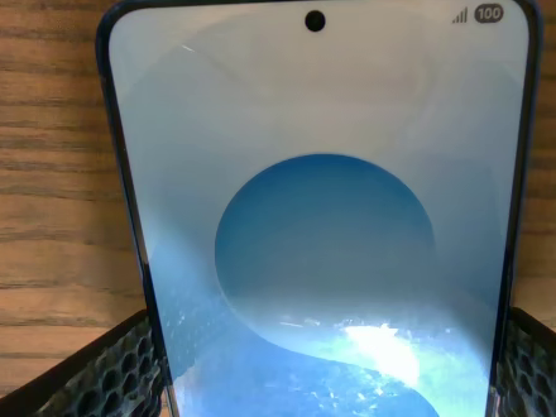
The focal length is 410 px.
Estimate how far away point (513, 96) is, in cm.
7.1
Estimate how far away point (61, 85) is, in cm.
7.8
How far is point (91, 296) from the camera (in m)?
0.093
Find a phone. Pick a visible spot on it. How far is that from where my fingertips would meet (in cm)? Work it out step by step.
Where the fingertips would meet: at (317, 335), depth ≈ 9.5 cm
Phone: at (320, 106), depth ≈ 7.2 cm
Forward = object depth - fingertip depth = 7.2 - 9.5 = -2.3 cm
Right of the fingertips ≈ 0.1 cm
Down from the fingertips ≈ -4.8 cm
Total distance = √(forward² + right² + down²) = √((-2.3)² + 0.1² + (-4.8)²) = 5.3 cm
